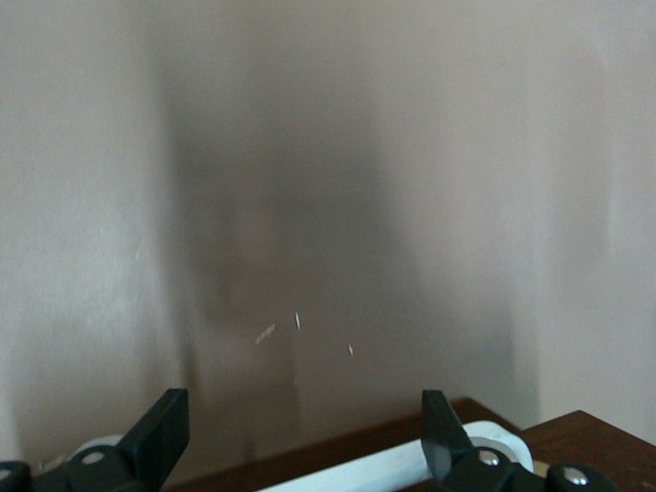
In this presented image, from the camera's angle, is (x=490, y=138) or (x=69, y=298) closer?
(x=69, y=298)

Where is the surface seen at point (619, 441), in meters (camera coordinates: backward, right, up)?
(-0.260, 0.190, -0.126)

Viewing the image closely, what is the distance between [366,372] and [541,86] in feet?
0.923

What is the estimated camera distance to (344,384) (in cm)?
29.4

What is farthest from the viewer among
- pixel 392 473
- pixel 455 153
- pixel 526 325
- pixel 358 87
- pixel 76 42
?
pixel 526 325

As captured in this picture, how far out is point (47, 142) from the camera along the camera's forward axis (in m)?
0.222

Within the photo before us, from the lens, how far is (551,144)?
0.345 metres

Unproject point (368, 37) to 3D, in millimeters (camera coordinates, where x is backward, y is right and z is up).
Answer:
(-282, 27, 152)

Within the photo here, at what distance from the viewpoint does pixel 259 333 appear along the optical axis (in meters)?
0.270

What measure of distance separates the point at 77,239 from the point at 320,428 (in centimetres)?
20.5

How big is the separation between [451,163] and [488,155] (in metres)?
0.037

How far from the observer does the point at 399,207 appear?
0.300m

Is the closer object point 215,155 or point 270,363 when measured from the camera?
point 215,155

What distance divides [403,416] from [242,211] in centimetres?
20.0

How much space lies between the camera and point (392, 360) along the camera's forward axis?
0.306m

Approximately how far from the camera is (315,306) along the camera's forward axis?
282 mm

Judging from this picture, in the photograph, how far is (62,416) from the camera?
0.767ft

